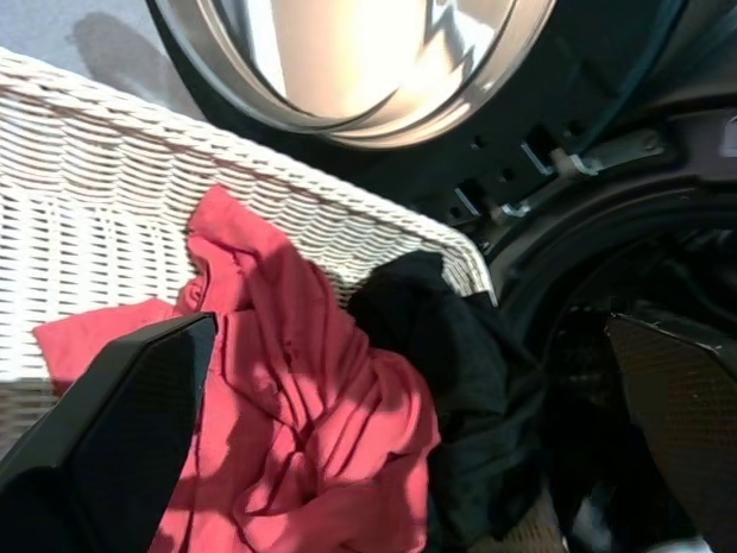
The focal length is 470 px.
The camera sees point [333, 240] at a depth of 0.297m.
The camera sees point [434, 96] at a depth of 0.307m.
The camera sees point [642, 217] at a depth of 0.308m.
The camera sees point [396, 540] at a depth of 0.219m.
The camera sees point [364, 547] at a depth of 0.210m.
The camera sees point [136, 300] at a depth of 0.221m.
